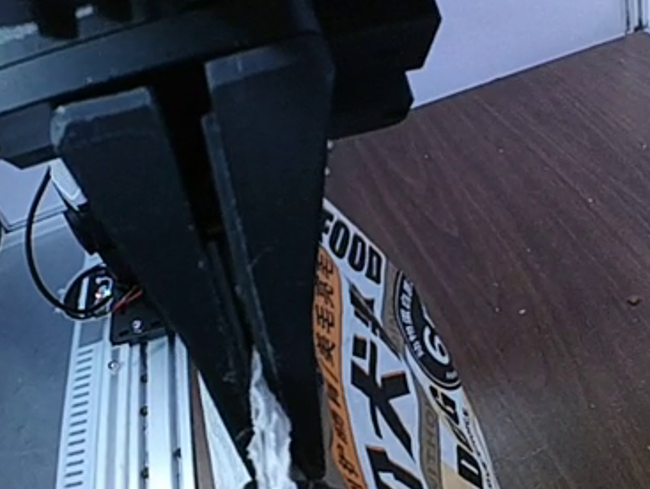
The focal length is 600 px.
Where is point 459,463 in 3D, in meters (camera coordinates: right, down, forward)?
(0.057, 0.093, 0.240)

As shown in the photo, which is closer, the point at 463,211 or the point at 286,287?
the point at 286,287

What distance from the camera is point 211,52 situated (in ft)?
0.29

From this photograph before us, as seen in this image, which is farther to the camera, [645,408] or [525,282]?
[525,282]

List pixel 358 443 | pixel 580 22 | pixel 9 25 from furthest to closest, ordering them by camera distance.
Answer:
pixel 580 22 → pixel 358 443 → pixel 9 25

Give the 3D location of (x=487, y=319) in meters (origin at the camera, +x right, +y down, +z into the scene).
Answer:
(0.135, 0.063, 0.485)

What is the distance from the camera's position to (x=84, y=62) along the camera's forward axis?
8.9 centimetres

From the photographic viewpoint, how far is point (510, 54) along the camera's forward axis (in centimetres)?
79.5

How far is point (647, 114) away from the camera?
622 mm

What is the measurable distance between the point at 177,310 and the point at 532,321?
1.380 ft

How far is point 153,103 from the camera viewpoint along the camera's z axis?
9.0cm

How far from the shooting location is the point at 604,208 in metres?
0.54

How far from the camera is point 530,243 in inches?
21.06

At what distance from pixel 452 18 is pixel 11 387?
69.8 cm

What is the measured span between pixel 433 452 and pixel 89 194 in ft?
0.58

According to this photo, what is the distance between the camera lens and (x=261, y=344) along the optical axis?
104 millimetres

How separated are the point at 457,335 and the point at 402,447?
293mm

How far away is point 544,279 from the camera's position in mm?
500

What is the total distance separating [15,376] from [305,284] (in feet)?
1.91

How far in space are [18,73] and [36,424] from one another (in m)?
0.52

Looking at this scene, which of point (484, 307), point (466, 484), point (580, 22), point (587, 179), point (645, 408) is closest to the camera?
point (466, 484)

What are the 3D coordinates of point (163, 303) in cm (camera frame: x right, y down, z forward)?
(-2.7, 1.0, 10.0)

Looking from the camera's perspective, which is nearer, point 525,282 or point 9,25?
point 9,25
